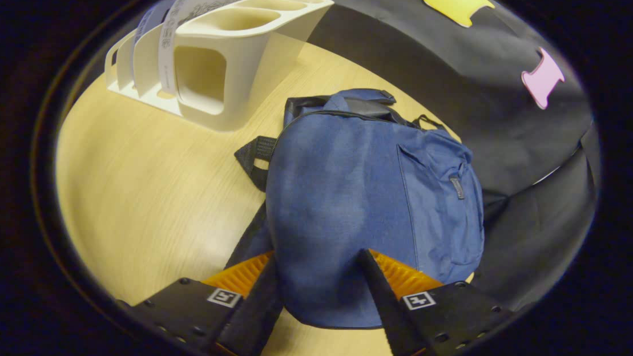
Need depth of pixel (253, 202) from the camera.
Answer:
7.9 inches from the camera.
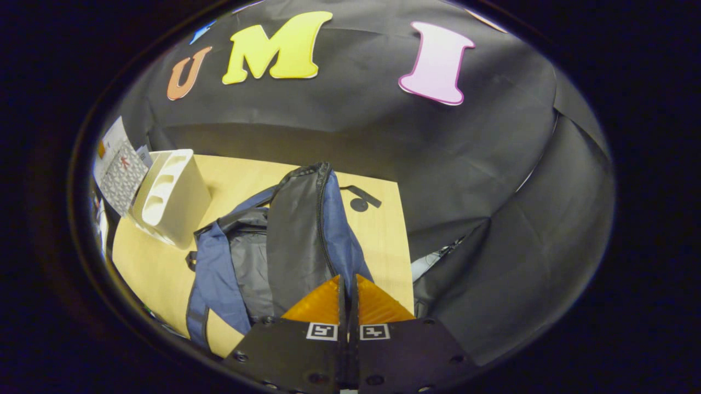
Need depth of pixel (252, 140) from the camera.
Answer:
21.2 inches from the camera.
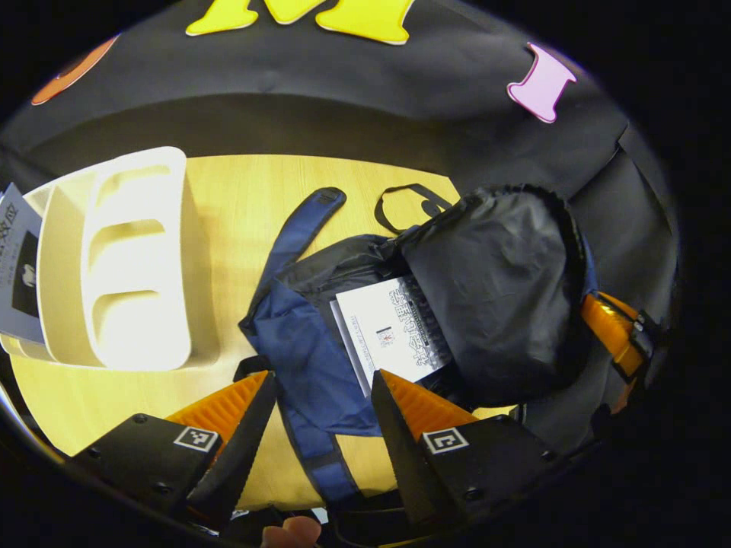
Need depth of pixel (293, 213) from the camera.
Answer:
14.7 inches from the camera.
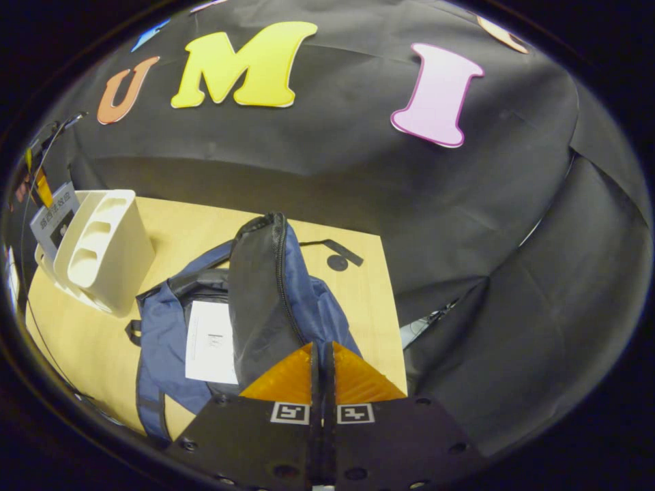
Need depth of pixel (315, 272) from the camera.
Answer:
21.2 inches from the camera.
